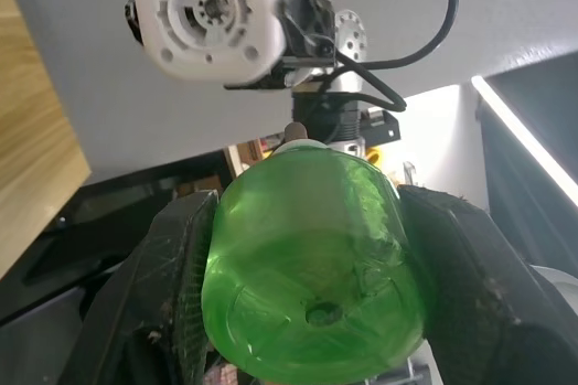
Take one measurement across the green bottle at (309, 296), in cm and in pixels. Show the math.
Physical size ≈ 5.0 cm
Edges: (273, 156), (333, 384)
Size in pixels = √((333 − 273)² + (384 − 156)²) = 236 px
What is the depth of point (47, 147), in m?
0.444
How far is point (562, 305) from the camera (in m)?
0.061
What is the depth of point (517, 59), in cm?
84.0
